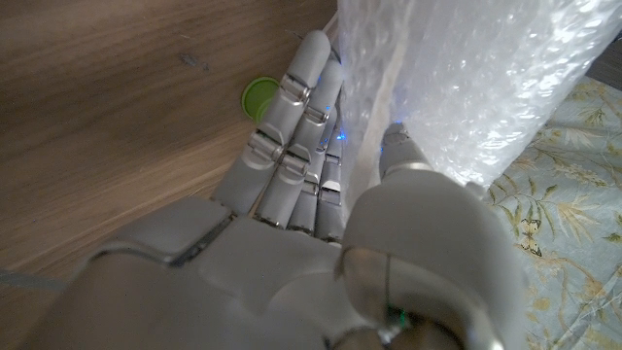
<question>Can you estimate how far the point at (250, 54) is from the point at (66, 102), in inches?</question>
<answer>5.8 inches.</answer>
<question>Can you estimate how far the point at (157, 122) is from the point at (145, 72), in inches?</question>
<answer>1.8 inches.</answer>
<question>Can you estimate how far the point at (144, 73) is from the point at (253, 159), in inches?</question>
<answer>6.3 inches.</answer>
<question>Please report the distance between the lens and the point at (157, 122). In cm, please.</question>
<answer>20.8 centimeters.</answer>
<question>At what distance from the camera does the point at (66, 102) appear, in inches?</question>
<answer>6.5 inches.</answer>
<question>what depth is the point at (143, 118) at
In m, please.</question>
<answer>0.199 meters.</answer>
